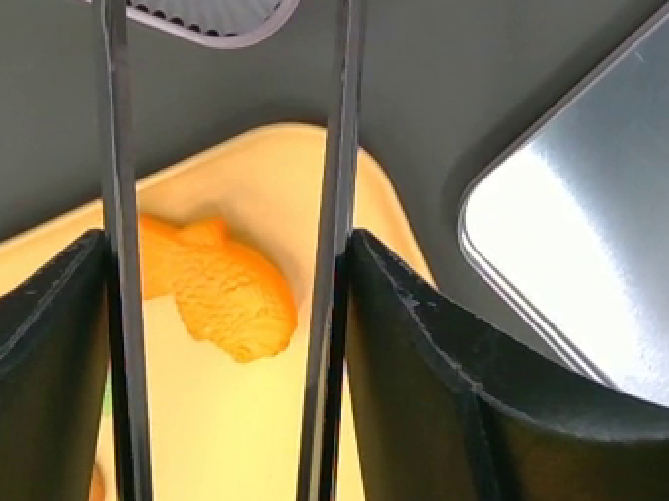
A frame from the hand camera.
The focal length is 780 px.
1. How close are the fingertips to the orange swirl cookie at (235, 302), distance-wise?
Something like 10.1 centimeters.
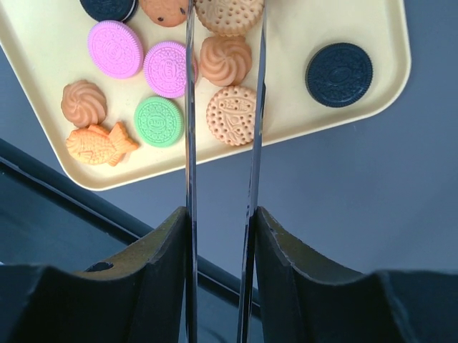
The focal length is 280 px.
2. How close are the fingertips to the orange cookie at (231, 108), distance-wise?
Something like 10.6 centimeters.
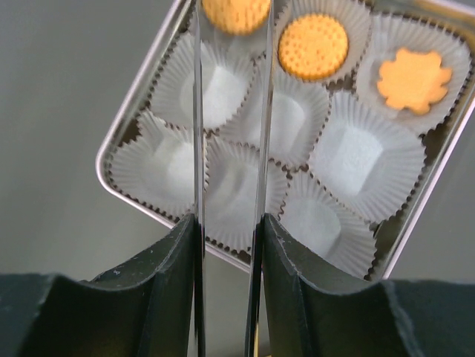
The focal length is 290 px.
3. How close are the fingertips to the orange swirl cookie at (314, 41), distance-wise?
Something like 14.1 centimeters.
